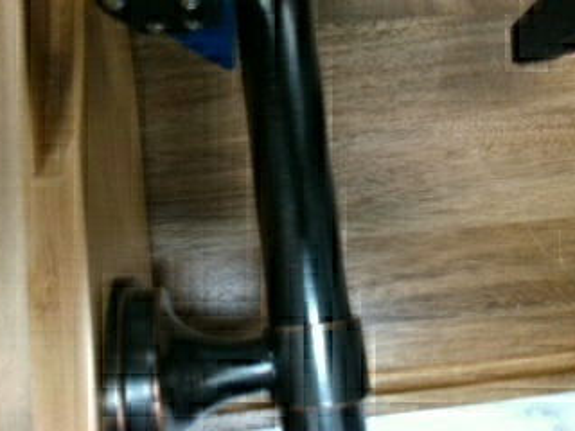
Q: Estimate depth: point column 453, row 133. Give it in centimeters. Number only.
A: 22
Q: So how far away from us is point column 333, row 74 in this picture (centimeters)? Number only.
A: 22
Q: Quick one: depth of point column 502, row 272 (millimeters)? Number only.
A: 218
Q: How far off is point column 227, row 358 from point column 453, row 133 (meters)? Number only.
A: 0.13
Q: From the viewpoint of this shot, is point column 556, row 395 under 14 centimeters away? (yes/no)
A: no
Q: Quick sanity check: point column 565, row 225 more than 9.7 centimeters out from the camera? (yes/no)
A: yes
